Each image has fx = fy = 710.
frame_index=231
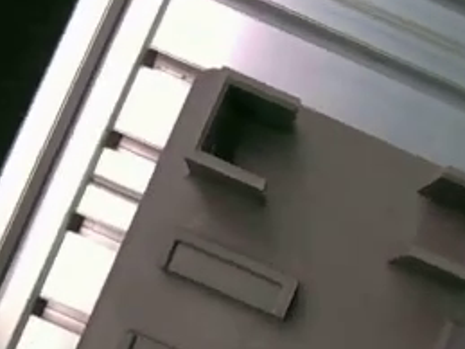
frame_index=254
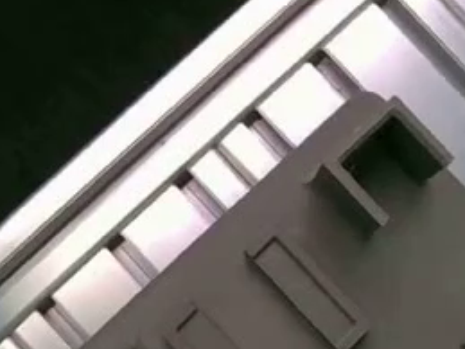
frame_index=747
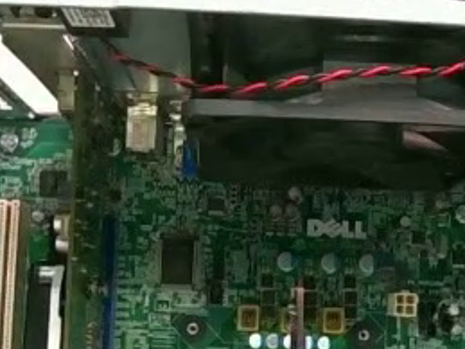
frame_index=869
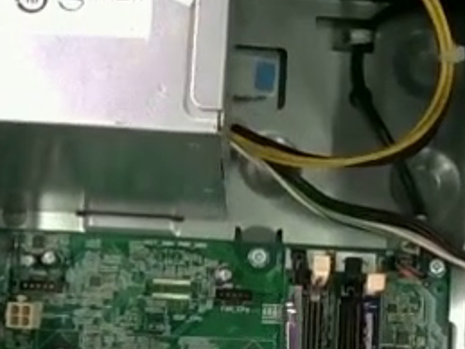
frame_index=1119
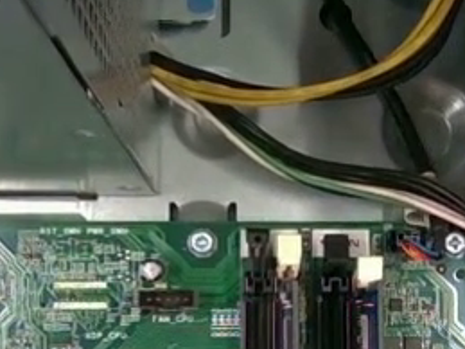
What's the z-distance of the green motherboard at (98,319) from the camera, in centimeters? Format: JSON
{"result_cm": 19.9}
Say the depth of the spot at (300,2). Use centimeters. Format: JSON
{"result_cm": 22.8}
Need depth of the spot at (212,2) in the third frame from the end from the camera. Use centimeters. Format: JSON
{"result_cm": 16.6}
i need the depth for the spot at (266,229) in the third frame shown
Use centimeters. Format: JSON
{"result_cm": 31.4}
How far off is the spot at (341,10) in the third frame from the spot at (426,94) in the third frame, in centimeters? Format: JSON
{"result_cm": 3.0}
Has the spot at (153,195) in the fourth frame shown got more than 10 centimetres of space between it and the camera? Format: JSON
{"result": true}
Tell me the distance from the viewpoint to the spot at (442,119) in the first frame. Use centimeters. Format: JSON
{"result_cm": 31.8}
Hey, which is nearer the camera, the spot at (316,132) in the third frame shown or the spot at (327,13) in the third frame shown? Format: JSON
{"result": "spot at (327,13) in the third frame shown"}
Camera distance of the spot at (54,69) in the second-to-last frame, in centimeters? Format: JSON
{"result_cm": 15.3}
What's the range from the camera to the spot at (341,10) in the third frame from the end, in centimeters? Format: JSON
{"result_cm": 16.6}
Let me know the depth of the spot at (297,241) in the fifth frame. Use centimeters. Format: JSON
{"result_cm": 19.3}
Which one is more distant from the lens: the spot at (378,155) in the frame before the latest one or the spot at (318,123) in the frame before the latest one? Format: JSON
{"result": "spot at (318,123) in the frame before the latest one"}
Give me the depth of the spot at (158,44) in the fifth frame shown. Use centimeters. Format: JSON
{"result_cm": 22.2}
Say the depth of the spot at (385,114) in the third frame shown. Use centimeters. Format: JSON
{"result_cm": 17.6}
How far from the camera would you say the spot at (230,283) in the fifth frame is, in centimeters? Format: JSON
{"result_cm": 20.0}
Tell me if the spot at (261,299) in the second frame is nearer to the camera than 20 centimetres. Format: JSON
{"result": false}
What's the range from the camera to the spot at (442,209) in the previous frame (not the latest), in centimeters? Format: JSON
{"result_cm": 30.0}
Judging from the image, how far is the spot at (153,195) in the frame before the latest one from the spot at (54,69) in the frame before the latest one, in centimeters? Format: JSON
{"result_cm": 9.4}
